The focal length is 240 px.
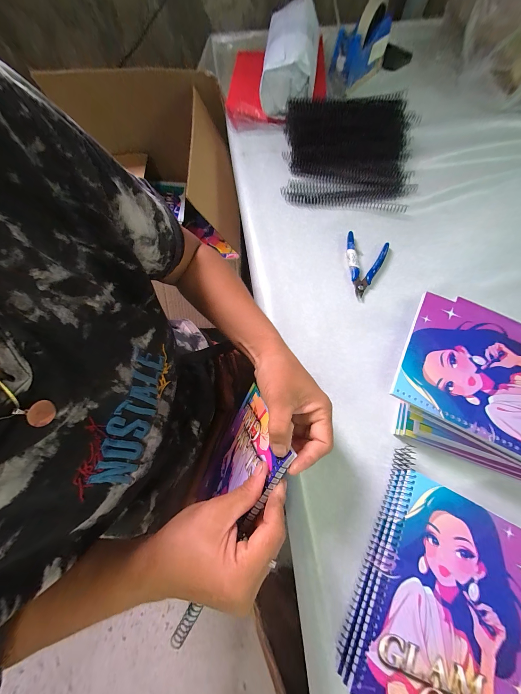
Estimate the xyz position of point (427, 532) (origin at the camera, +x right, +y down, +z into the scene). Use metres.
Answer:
(0.174, 0.193, 0.248)

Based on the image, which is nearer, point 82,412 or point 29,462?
point 29,462

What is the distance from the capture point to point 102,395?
21.3 centimetres

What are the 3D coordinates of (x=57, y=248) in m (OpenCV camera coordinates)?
(-0.146, -0.071, 0.171)

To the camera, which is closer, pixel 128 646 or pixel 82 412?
pixel 82 412

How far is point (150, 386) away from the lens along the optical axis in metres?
0.259

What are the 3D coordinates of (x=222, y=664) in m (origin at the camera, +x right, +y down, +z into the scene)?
(-0.126, 1.063, 0.796)

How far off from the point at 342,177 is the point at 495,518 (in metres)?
0.549

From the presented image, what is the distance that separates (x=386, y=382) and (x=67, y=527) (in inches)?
14.78

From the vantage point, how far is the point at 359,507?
0.920ft

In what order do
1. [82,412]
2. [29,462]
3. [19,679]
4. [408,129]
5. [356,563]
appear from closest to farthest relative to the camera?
[29,462], [82,412], [356,563], [408,129], [19,679]

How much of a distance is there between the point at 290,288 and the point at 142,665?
133.6 centimetres

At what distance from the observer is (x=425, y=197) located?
447 mm

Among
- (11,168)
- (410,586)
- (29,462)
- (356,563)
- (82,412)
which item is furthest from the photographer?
(356,563)

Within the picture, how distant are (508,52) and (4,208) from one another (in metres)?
0.879

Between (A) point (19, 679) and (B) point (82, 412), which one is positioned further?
(A) point (19, 679)

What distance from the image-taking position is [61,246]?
173 millimetres

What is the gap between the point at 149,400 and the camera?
257mm

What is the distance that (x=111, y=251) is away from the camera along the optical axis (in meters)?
0.210

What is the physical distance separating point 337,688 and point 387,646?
0.299 feet

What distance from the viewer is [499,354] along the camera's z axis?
0.271 m

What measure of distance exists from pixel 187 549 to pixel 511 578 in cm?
31.8

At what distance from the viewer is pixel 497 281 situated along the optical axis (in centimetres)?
39.7
